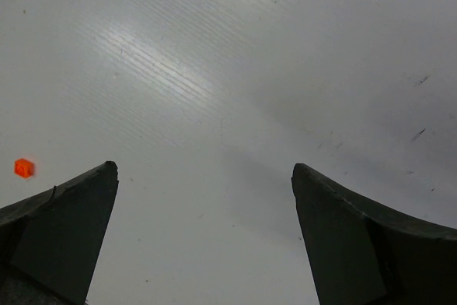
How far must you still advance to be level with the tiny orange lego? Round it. 10 cm.
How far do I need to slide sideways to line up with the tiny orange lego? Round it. Left by 20 cm.
